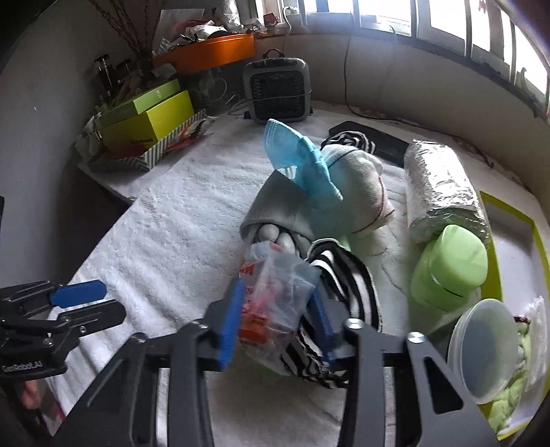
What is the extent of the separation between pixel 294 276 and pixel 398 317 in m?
0.104

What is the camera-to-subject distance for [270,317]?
0.339 ft

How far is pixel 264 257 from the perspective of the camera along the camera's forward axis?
0.390ft

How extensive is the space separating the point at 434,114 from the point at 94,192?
126.6 centimetres

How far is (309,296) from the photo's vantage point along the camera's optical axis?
0.327 ft

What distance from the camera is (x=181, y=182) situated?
28.3 cm

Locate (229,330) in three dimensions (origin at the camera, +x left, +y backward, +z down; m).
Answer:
(0.018, -0.077, 0.040)

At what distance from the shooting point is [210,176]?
0.279 meters

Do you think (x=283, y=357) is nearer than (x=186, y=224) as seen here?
Yes

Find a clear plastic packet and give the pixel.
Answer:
(275, 292)

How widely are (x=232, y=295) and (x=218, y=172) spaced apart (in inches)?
8.84

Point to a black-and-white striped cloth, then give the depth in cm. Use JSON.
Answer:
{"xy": [347, 285], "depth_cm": 11.4}

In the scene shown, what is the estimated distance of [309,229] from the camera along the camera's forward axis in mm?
165

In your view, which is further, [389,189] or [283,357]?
[389,189]

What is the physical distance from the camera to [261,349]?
10.3cm

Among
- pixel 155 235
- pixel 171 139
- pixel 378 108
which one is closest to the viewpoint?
pixel 155 235

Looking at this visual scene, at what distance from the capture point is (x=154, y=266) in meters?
0.194

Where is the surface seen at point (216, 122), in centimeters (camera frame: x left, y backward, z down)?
(12.8, -42.1, -24.3)

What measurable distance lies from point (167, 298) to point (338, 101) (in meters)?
0.547
